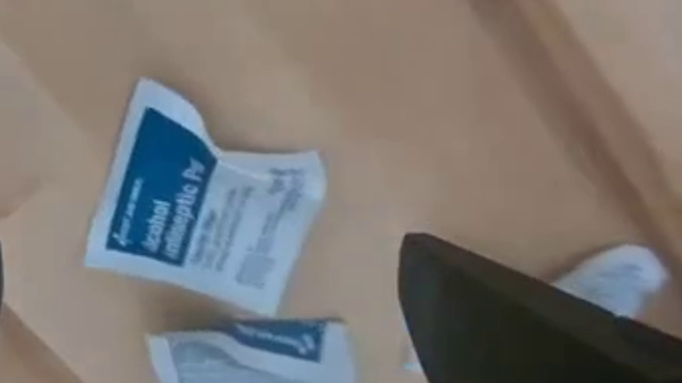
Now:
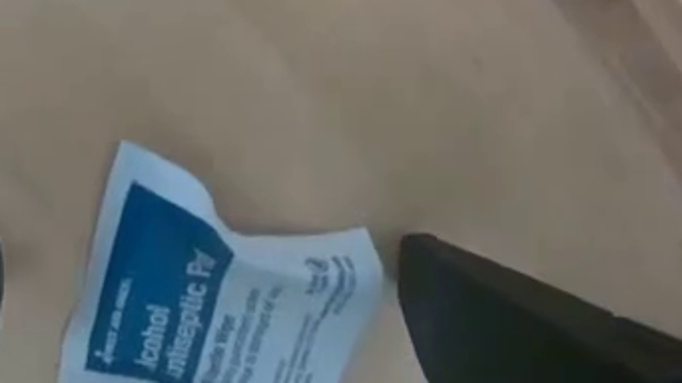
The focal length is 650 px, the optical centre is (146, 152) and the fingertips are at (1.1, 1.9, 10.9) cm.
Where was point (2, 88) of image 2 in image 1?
[56, 34]
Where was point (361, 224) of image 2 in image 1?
[313, 146]
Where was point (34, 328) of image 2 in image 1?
[68, 211]
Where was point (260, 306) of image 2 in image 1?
[235, 203]
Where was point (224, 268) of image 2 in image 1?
[210, 172]
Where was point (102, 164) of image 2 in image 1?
[125, 90]
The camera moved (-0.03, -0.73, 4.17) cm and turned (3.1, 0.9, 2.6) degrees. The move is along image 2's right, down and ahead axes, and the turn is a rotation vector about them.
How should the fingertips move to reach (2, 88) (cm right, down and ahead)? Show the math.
Match in image 1: (56, 34)
Lens distortion: small
With the camera's turn undone = (56, 34) rotated by (-3.1, -0.9, -2.6) degrees = (42, 74)
Parallax in x = 42 - 2 = 40 px
Pixels from centre = 42 - 146 = -104 px
Depth = (focal length * move right - pixels from centre * move ahead) / parallax = (650 * (-0.03) - (-104) * 4.17) / 40 = (-19.5 - (-433.68)) / 40 = 414.18 / 40 = 10.4 cm
Right of the camera = (x - centre x) * depth / focal length = (2 - 146) * 10.4 / 650 = -2.3 cm
Down from the camera = (y - centre y) * depth / focal length = (88 - 152) * 10.4 / 650 = -1.0 cm
From the fingertips = (right, down, depth) - fingertips = (-2.3, -1.0, 10.4) - (1.1, 1.9, 10.9) = (-3.4, -2.9, -0.5) cm
Is that point where the fingertips would close? no
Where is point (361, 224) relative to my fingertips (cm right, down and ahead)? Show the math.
Match in image 1: (313, 146)
Lens distortion: small
With the camera's turn undone = (313, 146) rotated by (-3.1, -0.9, -2.6) degrees = (303, 174)
Parallax in x = 303 - 361 = -58 px
Pixels from centre = 303 - 146 = 157 px
Depth = (focal length * move right - pixels from centre * move ahead) / parallax = (650 * (-0.03) - 157 * 4.17) / (-58) = (-19.5 - 654.69) / (-58) = -674.19 / (-58) = 11.6 cm
Right of the camera = (x - centre x) * depth / focal length = (361 - 146) * 11.6 / 650 = 3.8 cm
Down from the camera = (y - centre y) * depth / focal length = (224 - 152) * 11.6 / 650 = 1.3 cm
From the fingertips = (right, down, depth) - fingertips = (3.8, 1.3, 11.6) - (1.1, 1.9, 10.9) = (2.7, -0.6, 0.7) cm
Is that point where the fingertips would close? maybe
